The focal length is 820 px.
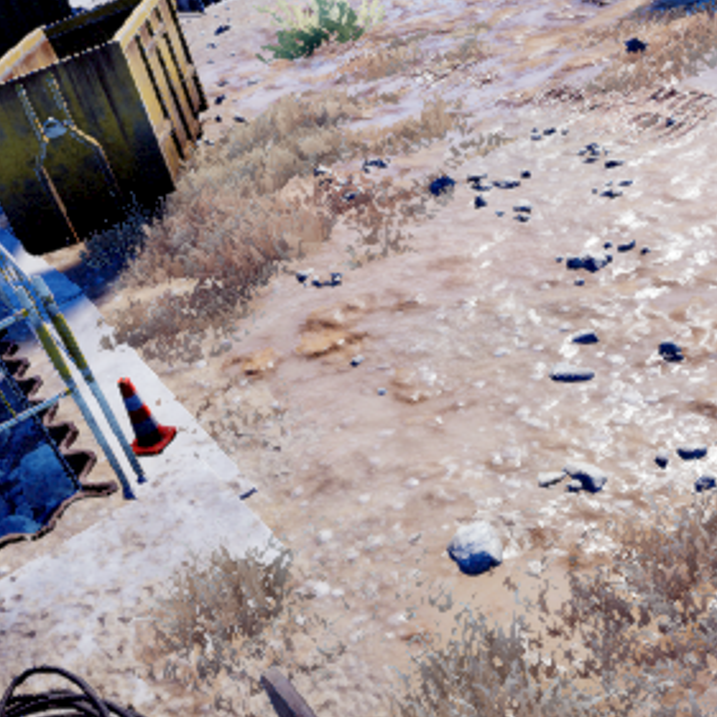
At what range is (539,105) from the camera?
28.6 ft

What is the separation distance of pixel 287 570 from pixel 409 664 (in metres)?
0.83

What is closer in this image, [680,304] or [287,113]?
[680,304]

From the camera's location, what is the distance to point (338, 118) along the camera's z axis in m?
10.0

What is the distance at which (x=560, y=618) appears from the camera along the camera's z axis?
10.7 ft

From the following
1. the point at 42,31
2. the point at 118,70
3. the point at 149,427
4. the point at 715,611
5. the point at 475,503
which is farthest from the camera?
the point at 42,31

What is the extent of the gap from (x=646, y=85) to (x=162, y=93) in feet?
15.9

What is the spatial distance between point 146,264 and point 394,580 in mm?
5104

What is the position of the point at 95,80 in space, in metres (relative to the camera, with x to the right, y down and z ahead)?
(-2.59, -2.63, 8.23)

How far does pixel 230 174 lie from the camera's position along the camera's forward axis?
29.4 ft

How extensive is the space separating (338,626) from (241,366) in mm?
2670

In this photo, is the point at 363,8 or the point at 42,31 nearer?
the point at 42,31

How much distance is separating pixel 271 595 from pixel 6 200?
6588 mm

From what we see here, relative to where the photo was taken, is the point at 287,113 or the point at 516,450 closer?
the point at 516,450

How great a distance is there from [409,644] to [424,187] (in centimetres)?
490

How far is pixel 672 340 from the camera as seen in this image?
183 inches

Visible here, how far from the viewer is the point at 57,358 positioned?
430cm

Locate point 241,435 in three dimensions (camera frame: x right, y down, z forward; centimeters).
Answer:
(-75, 50, 509)

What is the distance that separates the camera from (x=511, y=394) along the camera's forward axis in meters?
4.72

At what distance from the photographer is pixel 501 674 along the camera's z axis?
9.97ft

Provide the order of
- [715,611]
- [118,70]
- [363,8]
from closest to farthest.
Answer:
[715,611], [118,70], [363,8]

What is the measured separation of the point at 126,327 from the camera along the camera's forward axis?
677 cm

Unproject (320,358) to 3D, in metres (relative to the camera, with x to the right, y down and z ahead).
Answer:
(-0.28, 0.03, 5.58)
